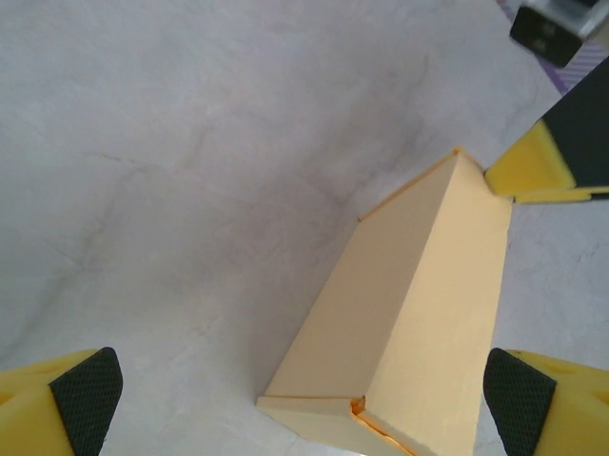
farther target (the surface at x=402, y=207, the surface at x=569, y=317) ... The surface at x=569, y=317
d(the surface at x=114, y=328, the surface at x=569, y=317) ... 39.8cm
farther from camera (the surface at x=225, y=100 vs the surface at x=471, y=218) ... The surface at x=225, y=100
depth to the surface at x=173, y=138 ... 24.2cm
